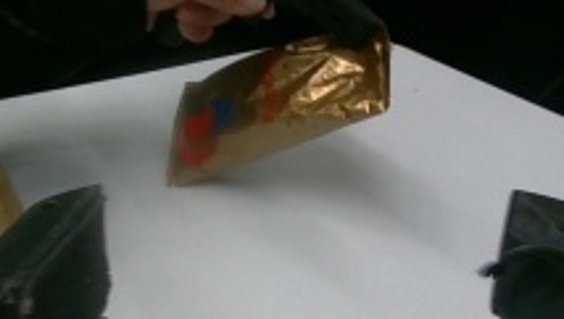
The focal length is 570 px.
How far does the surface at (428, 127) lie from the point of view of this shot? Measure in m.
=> 0.56 meters.
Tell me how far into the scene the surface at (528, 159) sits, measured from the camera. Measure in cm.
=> 52 centimeters.
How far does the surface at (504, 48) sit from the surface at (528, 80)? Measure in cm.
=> 12 centimeters.
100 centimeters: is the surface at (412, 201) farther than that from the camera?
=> No.
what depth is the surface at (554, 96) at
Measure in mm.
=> 1667 millimeters.
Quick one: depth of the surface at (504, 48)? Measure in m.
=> 1.72 meters.
